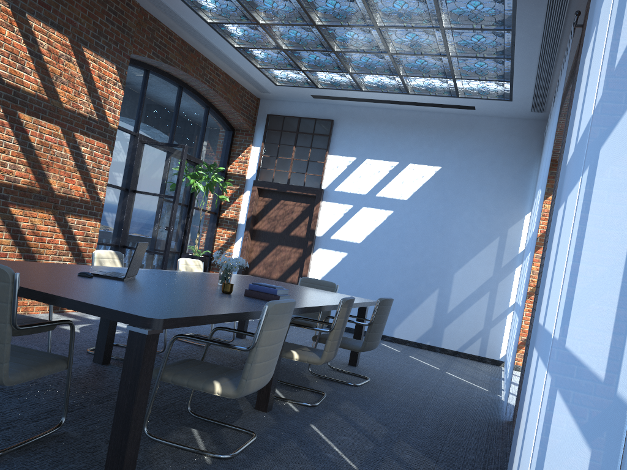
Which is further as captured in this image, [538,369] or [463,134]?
[463,134]

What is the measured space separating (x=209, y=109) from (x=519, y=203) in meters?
5.51

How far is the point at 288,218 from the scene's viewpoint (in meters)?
10.1

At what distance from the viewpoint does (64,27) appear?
5.92m

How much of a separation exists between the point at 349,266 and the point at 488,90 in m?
3.65

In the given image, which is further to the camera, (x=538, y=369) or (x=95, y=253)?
(x=95, y=253)

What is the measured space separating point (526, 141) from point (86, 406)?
7.71 metres

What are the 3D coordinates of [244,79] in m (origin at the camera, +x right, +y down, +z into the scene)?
(-1.19, -3.05, 9.32)

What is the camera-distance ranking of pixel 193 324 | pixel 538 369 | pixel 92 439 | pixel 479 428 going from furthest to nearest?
pixel 479 428 → pixel 92 439 → pixel 193 324 → pixel 538 369

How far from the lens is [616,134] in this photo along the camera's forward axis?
1.39m

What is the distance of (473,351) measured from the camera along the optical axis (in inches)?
347

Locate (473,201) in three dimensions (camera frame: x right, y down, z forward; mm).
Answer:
(2636, -920, 8966)

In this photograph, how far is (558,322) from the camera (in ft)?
6.41

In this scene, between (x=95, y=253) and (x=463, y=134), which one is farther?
(x=463, y=134)

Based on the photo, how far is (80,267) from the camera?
4181 mm

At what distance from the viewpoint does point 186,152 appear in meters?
7.80

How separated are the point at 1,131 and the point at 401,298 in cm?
632

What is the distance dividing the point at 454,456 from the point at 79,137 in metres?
5.34

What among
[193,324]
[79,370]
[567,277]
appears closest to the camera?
[567,277]

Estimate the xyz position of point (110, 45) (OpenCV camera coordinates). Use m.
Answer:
(-2.47, -2.56, 6.59)

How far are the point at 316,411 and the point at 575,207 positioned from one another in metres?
2.81

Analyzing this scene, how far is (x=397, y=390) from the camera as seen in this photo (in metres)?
5.58

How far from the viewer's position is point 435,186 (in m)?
9.18
